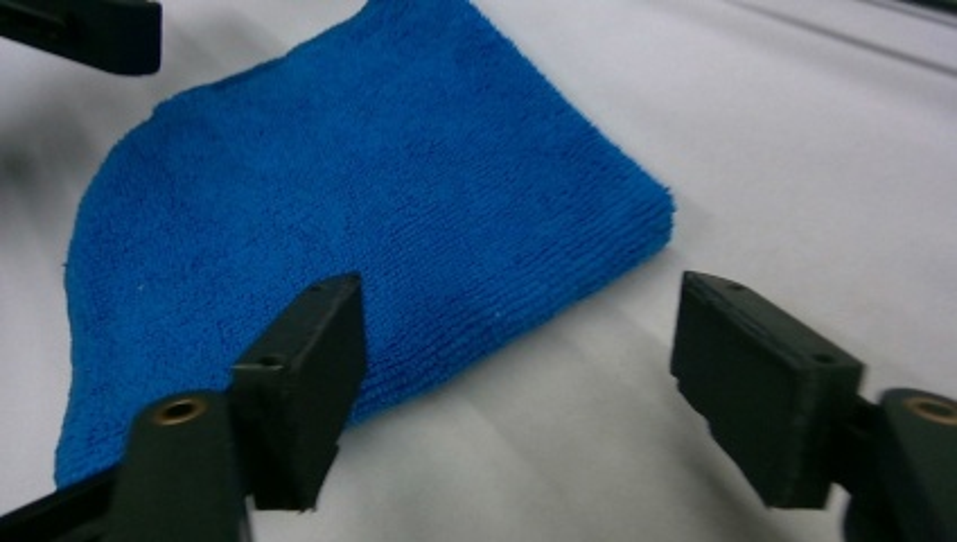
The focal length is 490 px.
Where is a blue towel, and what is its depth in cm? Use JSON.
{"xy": [389, 159], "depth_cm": 16.0}
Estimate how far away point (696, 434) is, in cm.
10.9
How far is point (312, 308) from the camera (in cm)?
8.1
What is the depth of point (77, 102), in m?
0.238
